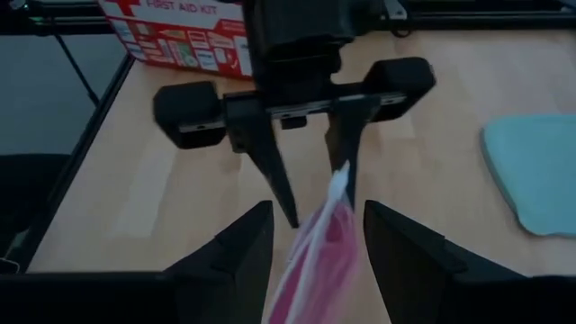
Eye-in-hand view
**Is the spot at pixel (x=454, y=137) set back farther from the camera than the spot at pixel (x=525, y=66)? Write 1 for yes and 0 for no.**
0

**Can you tell how far the spot at pixel (x=243, y=86) is from the camera? Reply in plain English.**
From the viewpoint of this photo, the spot at pixel (x=243, y=86) is 42.8 cm away.

**Need the closer of the spot at pixel (x=437, y=49) and the spot at pixel (x=283, y=112) to the camera. Reply in plain English.**
Comparing how far the spot at pixel (x=437, y=49) and the spot at pixel (x=283, y=112) are from the camera, the nearer is the spot at pixel (x=283, y=112).

**From the spot at pixel (x=243, y=86), how far is the spot at pixel (x=172, y=154)? Reply in plain English.**
Between the spot at pixel (x=243, y=86) and the spot at pixel (x=172, y=154), the distance is 14.2 cm.

**Does the spot at pixel (x=146, y=158) sit beyond the 50 cm mark from the camera? Write 1 for yes and 0 for no.**
0

**need distance the spot at pixel (x=146, y=158) to the spot at pixel (x=525, y=66)
Reply in plain English.**
Measured point to point, the spot at pixel (x=146, y=158) and the spot at pixel (x=525, y=66) are 54.9 cm apart.

**Distance of the spot at pixel (x=172, y=154) from the lens? Reply in plain English.**
From where the picture was taken, the spot at pixel (x=172, y=154) is about 36.8 cm away.

**Measure how far the spot at pixel (x=437, y=49) and the spot at pixel (x=283, y=112) are from each other. Reply in plain English.**
distance from the spot at pixel (x=437, y=49) to the spot at pixel (x=283, y=112) is roughly 37.7 cm

